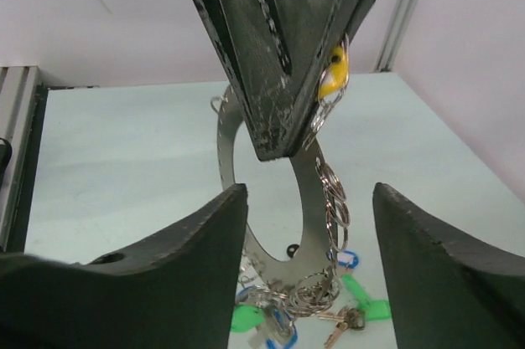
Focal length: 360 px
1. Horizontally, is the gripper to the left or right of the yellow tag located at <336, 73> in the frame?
left
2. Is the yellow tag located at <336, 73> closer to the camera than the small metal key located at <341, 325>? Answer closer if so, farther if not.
closer
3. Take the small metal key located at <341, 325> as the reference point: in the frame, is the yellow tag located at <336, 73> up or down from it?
up
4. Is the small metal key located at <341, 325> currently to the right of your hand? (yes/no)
Yes
